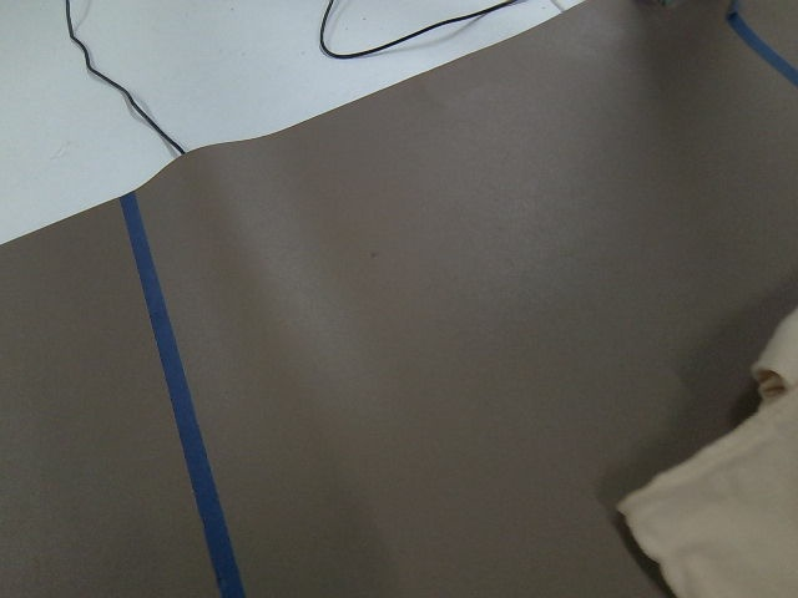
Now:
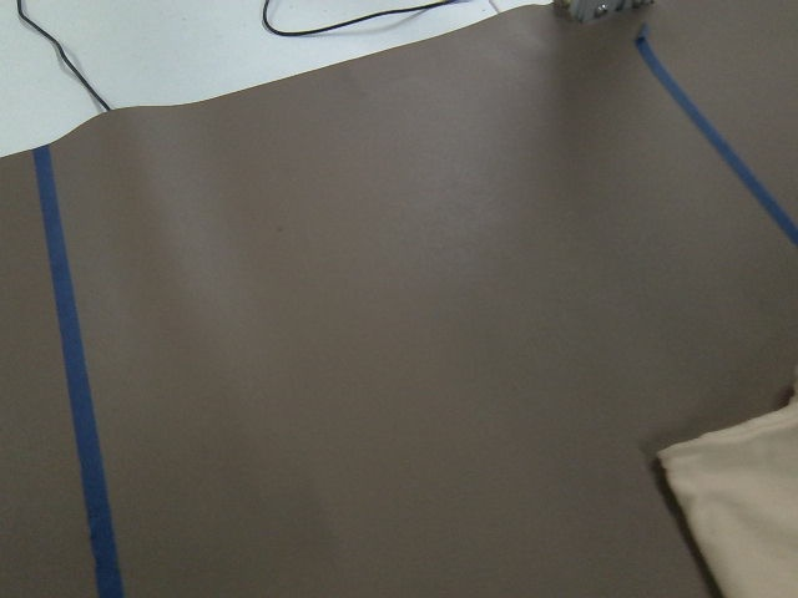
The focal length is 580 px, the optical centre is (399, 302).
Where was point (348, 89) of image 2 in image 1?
[425, 103]
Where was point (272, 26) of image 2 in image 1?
[331, 51]
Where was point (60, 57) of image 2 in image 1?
[130, 105]
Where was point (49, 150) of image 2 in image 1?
[135, 197]
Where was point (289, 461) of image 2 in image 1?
[414, 502]
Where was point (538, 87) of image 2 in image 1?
[627, 78]
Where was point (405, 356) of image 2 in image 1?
[523, 380]
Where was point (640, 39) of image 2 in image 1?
[731, 14]
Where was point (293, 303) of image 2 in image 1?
[397, 332]
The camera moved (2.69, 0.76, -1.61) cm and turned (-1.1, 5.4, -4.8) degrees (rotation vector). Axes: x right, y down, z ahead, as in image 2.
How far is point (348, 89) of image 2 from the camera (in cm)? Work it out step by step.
In image 1: (425, 103)
Lens distortion: small
Corrected for the turn = (425, 103) rotated by (1.1, -5.4, 4.8) degrees = (387, 91)
Shift in x = 387 - 348 = 39 px
Pixels from centre = 387 - 399 = -12 px
Depth = (focal length * move right - pixels from centre * move ahead) / shift = (580 * 2.69 - (-12) * (-1.61)) / 39 = (1560.2 - 19.32) / 39 = 1540.88 / 39 = 39.5 cm
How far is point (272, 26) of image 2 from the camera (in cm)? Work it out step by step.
In image 1: (331, 51)
Lens distortion: small
Corrected for the turn = (331, 51) rotated by (1.1, -5.4, 4.8) degrees = (296, 27)
Shift in x = 296 - 272 = 24 px
Pixels from centre = 296 - 399 = -103 px
Depth = (focal length * move right - pixels from centre * move ahead) / shift = (580 * 2.69 - (-103) * (-1.61)) / 24 = (1560.2 - 165.83) / 24 = 1394.37 / 24 = 58.1 cm
